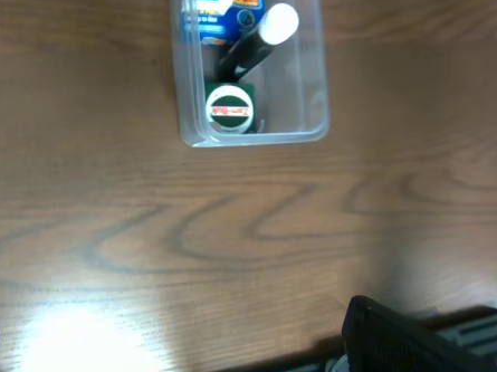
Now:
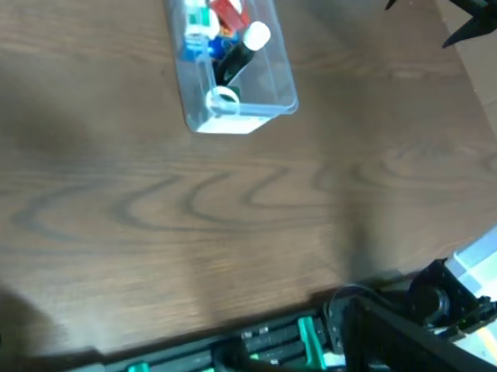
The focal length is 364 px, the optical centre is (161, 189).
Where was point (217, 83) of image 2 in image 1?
[226, 76]
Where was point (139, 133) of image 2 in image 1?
[116, 150]
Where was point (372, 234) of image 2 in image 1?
[412, 265]
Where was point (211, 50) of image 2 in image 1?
[221, 30]
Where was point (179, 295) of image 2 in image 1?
[154, 347]
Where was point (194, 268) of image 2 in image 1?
[175, 316]
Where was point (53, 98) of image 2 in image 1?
[6, 110]
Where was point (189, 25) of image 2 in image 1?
out of view
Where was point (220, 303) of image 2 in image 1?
[203, 354]
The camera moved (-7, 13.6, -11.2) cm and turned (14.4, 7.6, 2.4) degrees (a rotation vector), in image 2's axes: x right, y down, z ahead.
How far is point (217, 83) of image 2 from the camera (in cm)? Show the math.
Same point in image 1: (226, 76)
Lens distortion: small
With the camera's turn undone = (226, 76) rotated by (-14.4, -7.6, -2.4) degrees = (172, 170)
Shift in y = 170 - 83 = 87 px
Pixels from centre = 170 - 189 = -19 px
Depth = (focal length · move down - pixels from centre · move ahead) / shift = (364 · 13.6 - (-19) · (-11.2)) / 87 = (4950.4 - 212.8) / 87 = 4737.6 / 87 = 54.5 cm
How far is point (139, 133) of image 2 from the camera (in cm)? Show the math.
Same point in image 1: (116, 150)
Lens distortion: small
With the camera's turn undone = (116, 150) rotated by (-14.4, -7.6, -2.4) degrees = (66, 245)
Shift in y = 245 - 133 = 112 px
Pixels from centre = 245 - 189 = 56 px
Depth = (focal length · move down - pixels from centre · move ahead) / shift = (364 · 13.6 - 56 · (-11.2)) / 112 = (4950.4 - (-627.2)) / 112 = 5577.6 / 112 = 49.8 cm
